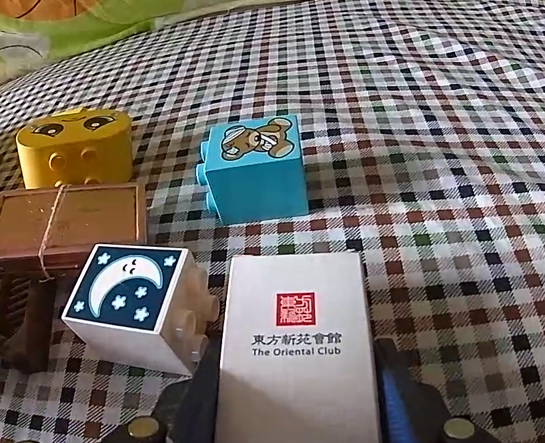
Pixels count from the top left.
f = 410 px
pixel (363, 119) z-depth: 21 centimetres
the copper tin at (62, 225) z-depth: 15 centimetres
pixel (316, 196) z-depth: 18 centimetres
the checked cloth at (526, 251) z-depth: 14 centimetres
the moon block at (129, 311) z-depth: 11 centimetres
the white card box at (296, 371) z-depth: 10 centimetres
